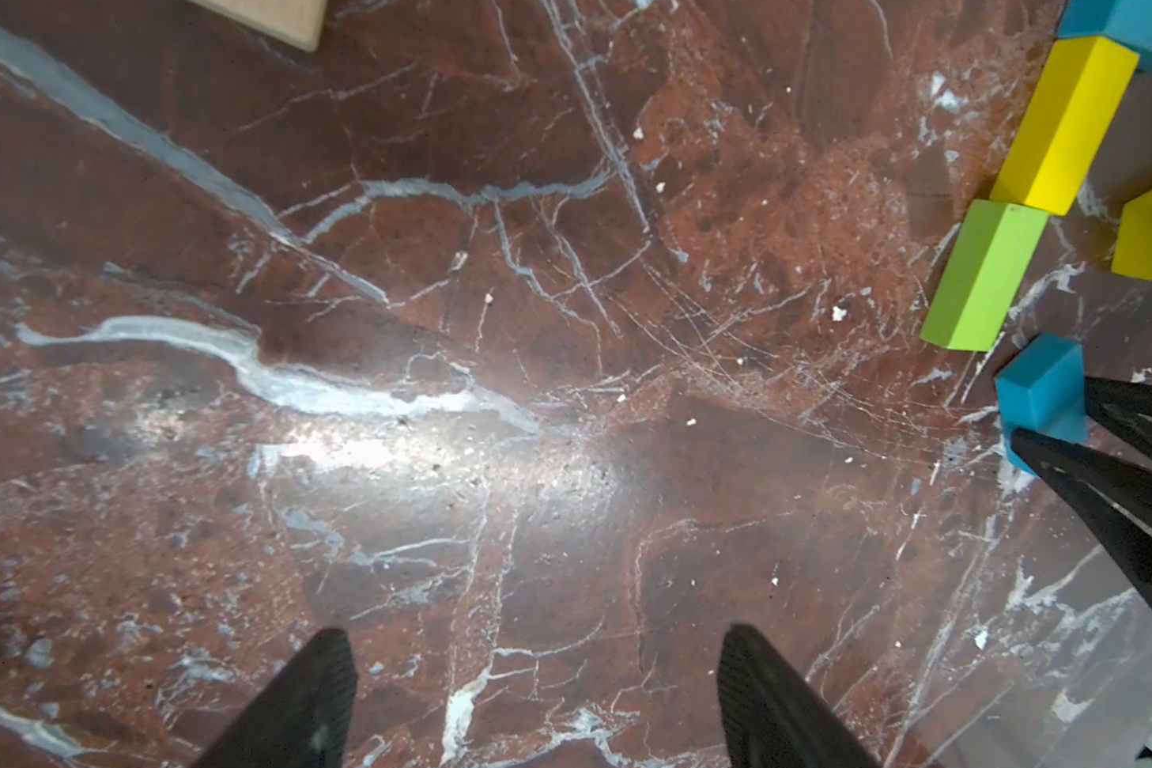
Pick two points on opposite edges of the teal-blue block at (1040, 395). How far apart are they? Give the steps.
Actual size ≈ 3.9 cm
Opposite edges: (1037, 338), (1042, 433)
Apparent size = √((1042 - 1037)² + (433 - 338)²) = 95 px
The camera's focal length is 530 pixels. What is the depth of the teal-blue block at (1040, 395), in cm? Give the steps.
Depth = focal length · actual size / apparent size = 530 · 3.9 / 95 = 21.8 cm
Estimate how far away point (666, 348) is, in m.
0.17
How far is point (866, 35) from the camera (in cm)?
15.7
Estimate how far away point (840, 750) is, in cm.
6.6
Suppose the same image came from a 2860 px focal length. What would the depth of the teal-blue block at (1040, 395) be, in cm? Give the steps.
Depth = focal length · actual size / apparent size = 2860 · 3.9 / 95 = 117.4 cm
